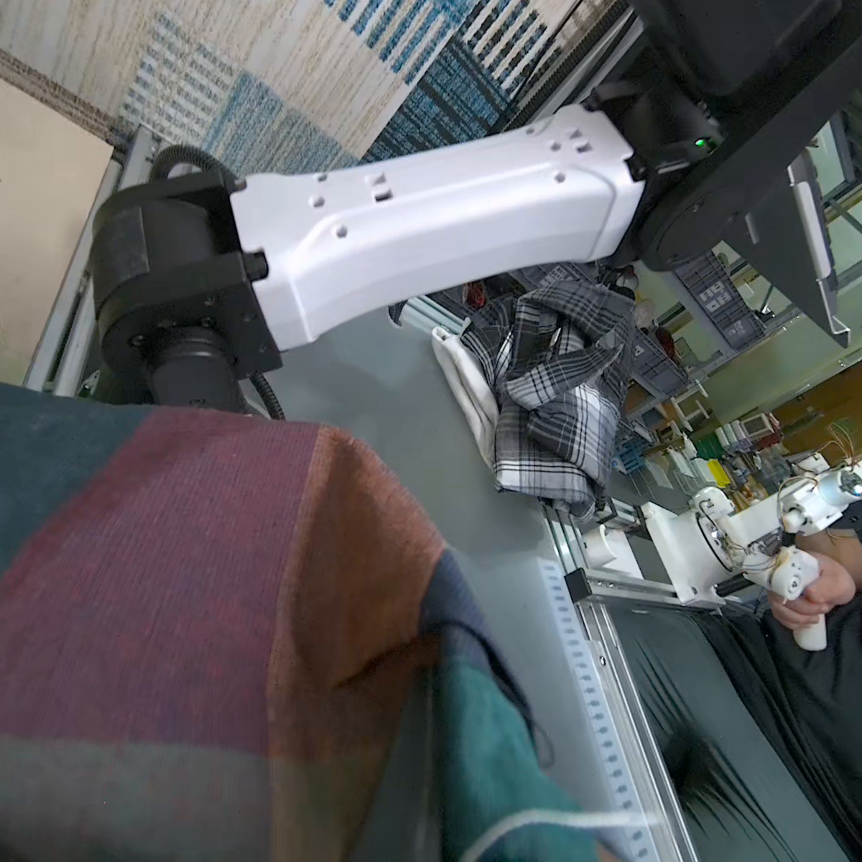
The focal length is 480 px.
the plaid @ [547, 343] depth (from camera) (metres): 0.581
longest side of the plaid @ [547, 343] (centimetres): 24.2
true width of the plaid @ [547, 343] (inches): 6.6
